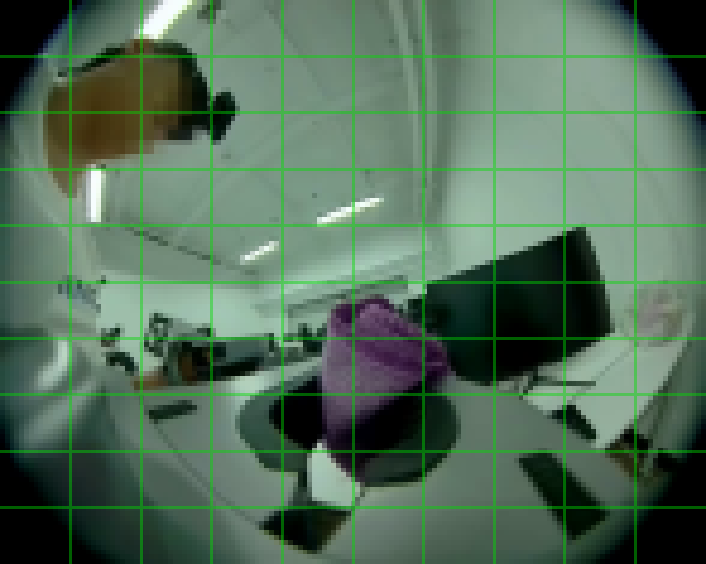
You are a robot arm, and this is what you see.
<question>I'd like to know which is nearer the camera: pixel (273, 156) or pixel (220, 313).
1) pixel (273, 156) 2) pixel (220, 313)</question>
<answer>1</answer>
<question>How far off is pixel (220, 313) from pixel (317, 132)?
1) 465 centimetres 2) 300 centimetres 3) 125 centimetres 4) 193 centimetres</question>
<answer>1</answer>
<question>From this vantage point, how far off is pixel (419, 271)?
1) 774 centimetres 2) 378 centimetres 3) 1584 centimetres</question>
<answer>2</answer>
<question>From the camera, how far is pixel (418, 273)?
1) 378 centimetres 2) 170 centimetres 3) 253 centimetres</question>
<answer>1</answer>
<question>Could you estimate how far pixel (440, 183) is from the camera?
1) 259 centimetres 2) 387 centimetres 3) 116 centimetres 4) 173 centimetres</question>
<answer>1</answer>
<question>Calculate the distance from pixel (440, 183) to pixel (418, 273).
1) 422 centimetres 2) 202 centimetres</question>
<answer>2</answer>
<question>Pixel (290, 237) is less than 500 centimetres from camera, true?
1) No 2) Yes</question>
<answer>2</answer>
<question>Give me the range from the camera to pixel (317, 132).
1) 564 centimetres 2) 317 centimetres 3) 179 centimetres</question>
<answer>3</answer>
